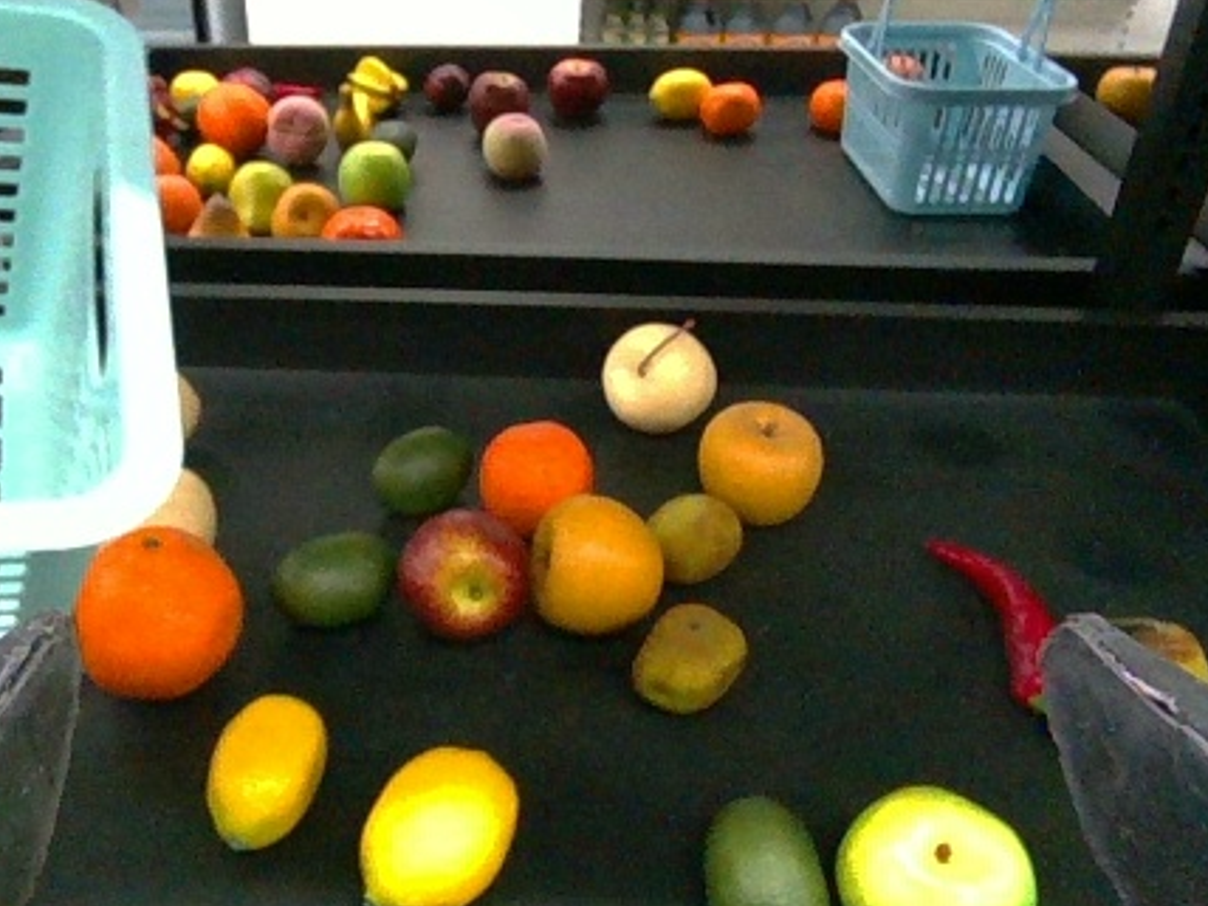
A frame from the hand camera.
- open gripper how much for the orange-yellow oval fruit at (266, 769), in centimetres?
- 5.8 cm.
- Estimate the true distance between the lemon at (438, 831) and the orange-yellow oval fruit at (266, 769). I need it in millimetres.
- 99 mm.
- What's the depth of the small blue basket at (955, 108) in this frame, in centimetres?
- 127.0 cm.
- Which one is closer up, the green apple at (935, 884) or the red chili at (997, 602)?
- The green apple.
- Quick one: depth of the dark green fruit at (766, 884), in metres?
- 0.510 m.
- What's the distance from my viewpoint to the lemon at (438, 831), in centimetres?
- 52.6 cm.
